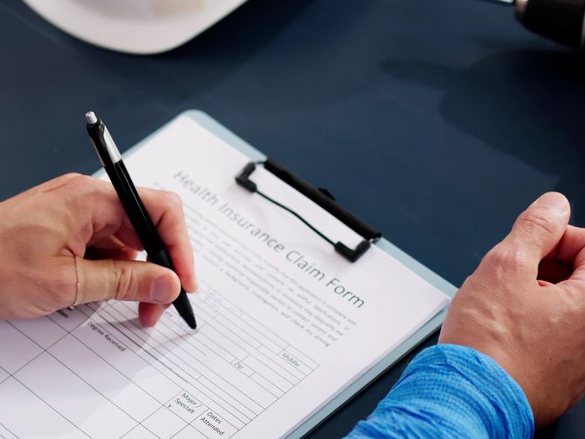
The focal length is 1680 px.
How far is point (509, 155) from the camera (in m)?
1.116
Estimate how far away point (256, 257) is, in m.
1.045
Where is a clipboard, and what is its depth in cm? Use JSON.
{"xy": [325, 408], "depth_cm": 97.0}
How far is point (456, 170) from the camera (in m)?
1.110
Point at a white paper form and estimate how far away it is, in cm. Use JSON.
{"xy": [131, 387], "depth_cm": 97.7}
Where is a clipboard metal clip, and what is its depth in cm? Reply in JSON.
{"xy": [318, 201], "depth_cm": 106.9}
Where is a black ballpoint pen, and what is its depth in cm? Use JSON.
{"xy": [135, 207], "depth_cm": 100.0}
